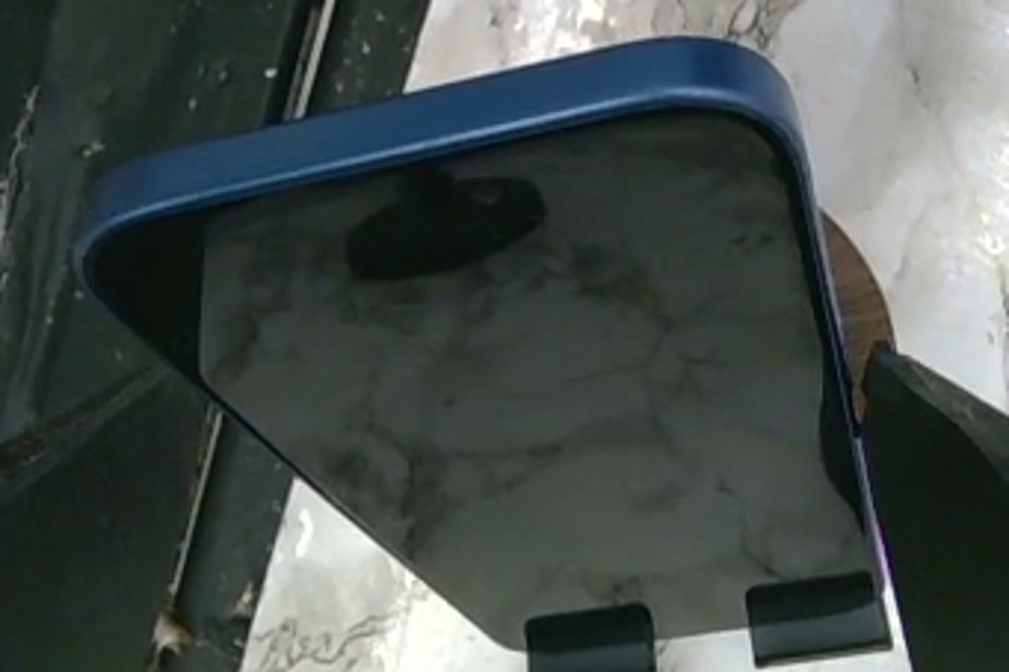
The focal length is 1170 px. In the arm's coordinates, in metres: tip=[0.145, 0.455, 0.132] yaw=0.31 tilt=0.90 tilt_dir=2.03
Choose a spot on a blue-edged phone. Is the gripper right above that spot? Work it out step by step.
Blue-edged phone: pixel (510, 362)
Spot straight below the gripper: (525, 384)
Error right in the image ≈ 0.004 m
Error up in the image ≈ 0.005 m
Image right, in the arm's axes = (cos(yaw), sin(yaw)) = (cos(0.31), sin(0.31)) = (0.952, 0.305)
Image up, in the arm's axes = (-sin(yaw), cos(yaw)) = (-0.305, 0.952)
Move = error right * image right + error up * image up = 0.004 * (0.952, 0.305) + 0.005 * (-0.305, 0.952) = (0.002, 0.006) m
Goal = tip + move = (0.145, 0.455) + (0.002, 0.006) = (0.147, 0.461) m
Distance to move = sqrt(0.002^2 + 0.006^2) = 0.006 m
Lined up (within 0.02 m)? 0.006 < 0.02, so yes
